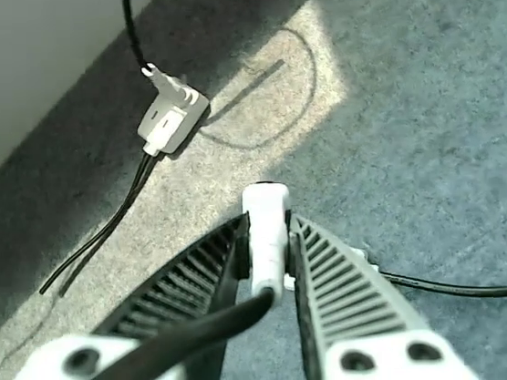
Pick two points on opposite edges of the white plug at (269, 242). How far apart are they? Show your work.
Real span ≈ 1.1 cm
Edges: (249, 242), (286, 242)
Span in pixels = 286 - 249 = 37 px
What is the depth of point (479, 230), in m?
0.25
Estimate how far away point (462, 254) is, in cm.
24.7
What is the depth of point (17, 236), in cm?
37.6
